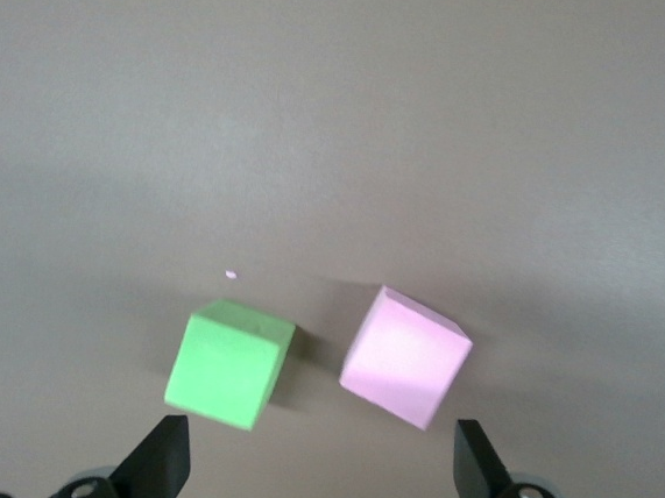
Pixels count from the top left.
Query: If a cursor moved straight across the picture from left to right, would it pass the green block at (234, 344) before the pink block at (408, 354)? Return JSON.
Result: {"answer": "yes"}
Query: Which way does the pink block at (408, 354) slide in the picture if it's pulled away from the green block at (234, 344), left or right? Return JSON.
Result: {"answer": "right"}
